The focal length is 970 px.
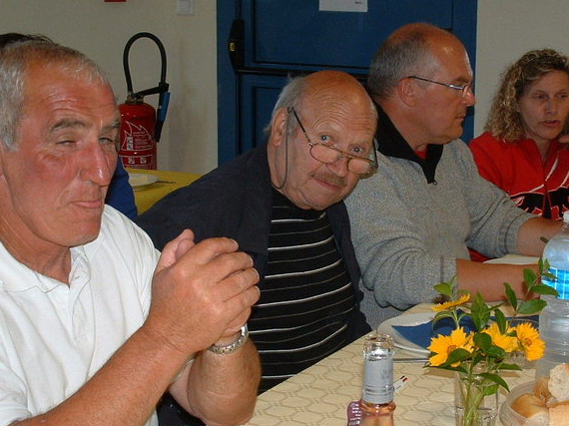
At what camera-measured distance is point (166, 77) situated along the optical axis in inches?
226

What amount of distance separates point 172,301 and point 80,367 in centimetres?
27

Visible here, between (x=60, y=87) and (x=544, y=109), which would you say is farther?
(x=544, y=109)

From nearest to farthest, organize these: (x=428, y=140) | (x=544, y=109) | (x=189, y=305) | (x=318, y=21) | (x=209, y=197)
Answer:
(x=189, y=305) → (x=209, y=197) → (x=428, y=140) → (x=544, y=109) → (x=318, y=21)

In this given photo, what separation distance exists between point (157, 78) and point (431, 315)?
3.91 m

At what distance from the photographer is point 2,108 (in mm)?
1512

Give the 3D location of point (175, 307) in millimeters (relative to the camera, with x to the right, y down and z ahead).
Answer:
(-156, 136, 1397)

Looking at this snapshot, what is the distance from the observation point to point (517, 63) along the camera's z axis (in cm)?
364

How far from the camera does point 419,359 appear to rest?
6.30 feet

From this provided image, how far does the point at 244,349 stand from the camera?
168 cm

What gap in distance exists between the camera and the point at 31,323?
1.51 meters

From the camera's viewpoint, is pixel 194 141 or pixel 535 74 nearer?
pixel 535 74

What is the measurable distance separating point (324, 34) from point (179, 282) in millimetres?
4009

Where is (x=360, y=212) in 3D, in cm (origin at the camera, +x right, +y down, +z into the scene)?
(20, 0, 252)

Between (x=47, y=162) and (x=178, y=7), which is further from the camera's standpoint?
(x=178, y=7)

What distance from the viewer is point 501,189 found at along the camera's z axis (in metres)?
3.38

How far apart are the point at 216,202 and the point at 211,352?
0.59 meters

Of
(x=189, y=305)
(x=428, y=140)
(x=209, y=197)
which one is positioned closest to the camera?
(x=189, y=305)

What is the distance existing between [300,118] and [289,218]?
241 mm

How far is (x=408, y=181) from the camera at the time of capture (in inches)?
107

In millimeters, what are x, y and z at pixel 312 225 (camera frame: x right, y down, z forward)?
(69, 32, 2355)

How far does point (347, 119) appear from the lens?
2.29m

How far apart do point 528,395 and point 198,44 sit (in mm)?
4431
